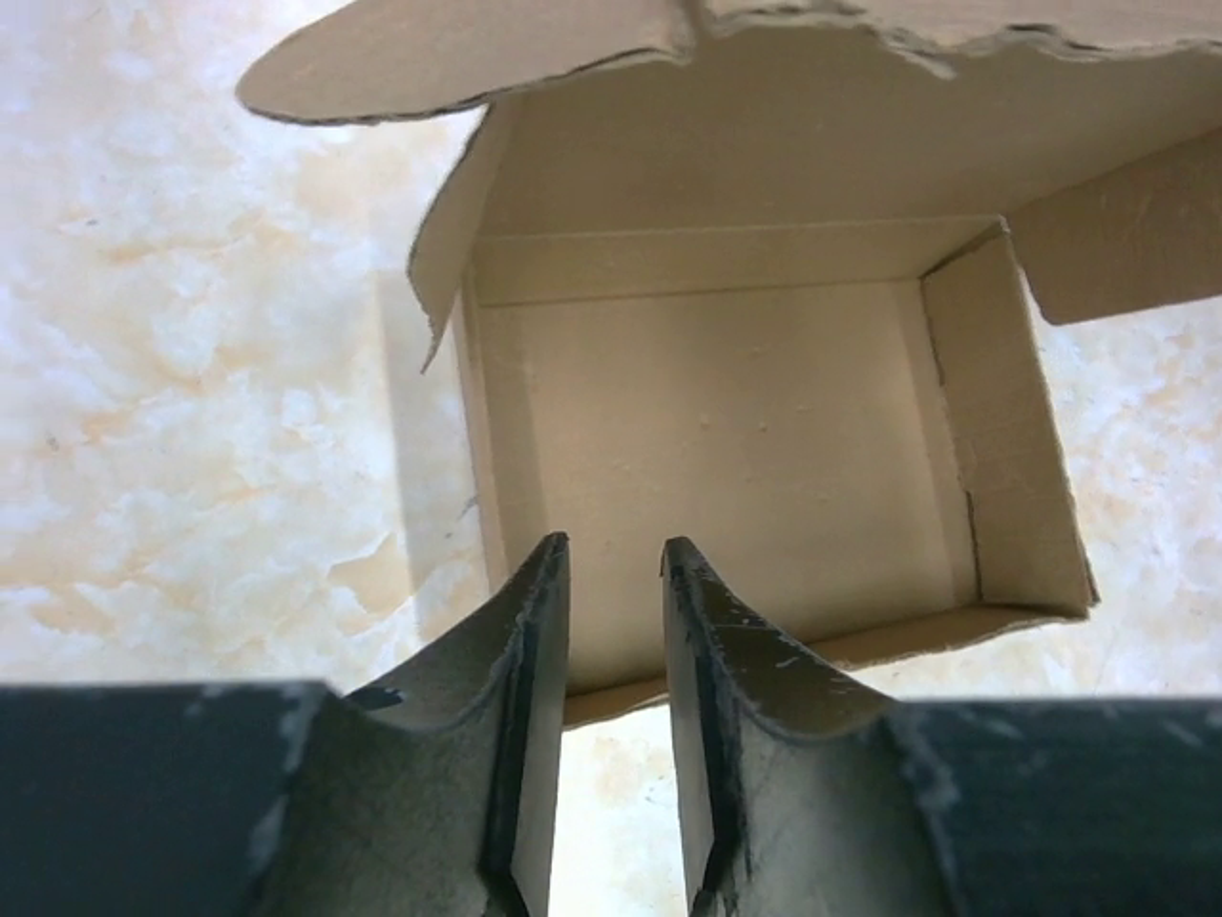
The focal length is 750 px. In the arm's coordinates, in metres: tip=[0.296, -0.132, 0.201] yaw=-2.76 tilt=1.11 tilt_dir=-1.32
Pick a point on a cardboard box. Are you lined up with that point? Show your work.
Cardboard box: at (736, 268)
Where the gripper would land if lowered straight down: (522, 596)
Error right in the image ≈ 0.090 m
Error up in the image ≈ 0.146 m
Image right, in the arm's axes = (cos(yaw), sin(yaw)) = (cos(-2.76), sin(-2.76)) = (-0.928, -0.372)
Image up, in the arm's axes = (-sin(yaw), cos(yaw)) = (0.372, -0.928)
Move = error right × image right + error up × image up = 0.090 × (-0.928, -0.372) + 0.146 × (0.372, -0.928) = (-0.029, -0.169) m
Goal = tip + move = (0.296, -0.132) + (-0.029, -0.169) = (0.267, -0.301) m
Distance to move = √((-0.029)² + (-0.169)²) = 0.171 m
Lined up (within 0.02 m)? 0.171 ≥ 0.02, so no
